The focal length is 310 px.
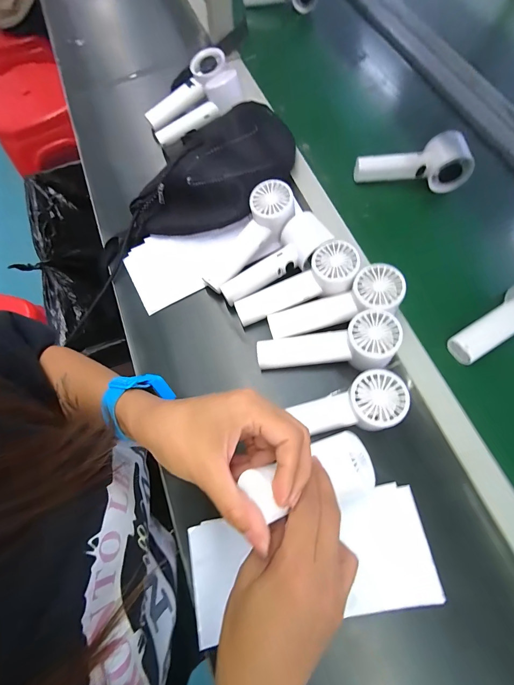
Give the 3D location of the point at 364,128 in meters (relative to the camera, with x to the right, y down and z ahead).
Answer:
(0.253, -0.503, 0.722)

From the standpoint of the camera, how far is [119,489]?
22.6 centimetres

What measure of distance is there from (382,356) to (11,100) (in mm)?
1542

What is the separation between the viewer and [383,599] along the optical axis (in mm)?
285

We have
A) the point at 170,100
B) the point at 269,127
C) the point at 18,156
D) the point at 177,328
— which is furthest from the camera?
the point at 18,156

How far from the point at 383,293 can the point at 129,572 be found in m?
0.331

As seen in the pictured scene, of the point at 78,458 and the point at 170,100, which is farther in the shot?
the point at 170,100

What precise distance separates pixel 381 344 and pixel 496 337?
152 millimetres

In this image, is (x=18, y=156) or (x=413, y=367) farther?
(x=18, y=156)

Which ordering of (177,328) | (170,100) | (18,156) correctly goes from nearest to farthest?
(177,328) < (170,100) < (18,156)

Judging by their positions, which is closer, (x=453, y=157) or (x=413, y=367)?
(x=413, y=367)

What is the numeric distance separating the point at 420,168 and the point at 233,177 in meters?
0.271

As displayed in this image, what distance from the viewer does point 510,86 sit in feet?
2.668

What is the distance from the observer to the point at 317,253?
0.358 metres

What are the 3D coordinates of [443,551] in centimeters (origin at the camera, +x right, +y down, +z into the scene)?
(19.2, 21.5, 31.5)

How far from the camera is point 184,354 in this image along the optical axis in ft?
1.329

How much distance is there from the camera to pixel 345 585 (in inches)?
8.00

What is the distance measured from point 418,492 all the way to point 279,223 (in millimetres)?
355

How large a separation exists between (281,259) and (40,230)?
55.0 centimetres

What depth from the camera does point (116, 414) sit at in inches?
9.12

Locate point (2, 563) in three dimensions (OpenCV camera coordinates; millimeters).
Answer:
(-128, 111, 154)

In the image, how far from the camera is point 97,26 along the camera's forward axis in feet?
2.305

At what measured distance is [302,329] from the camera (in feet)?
1.194
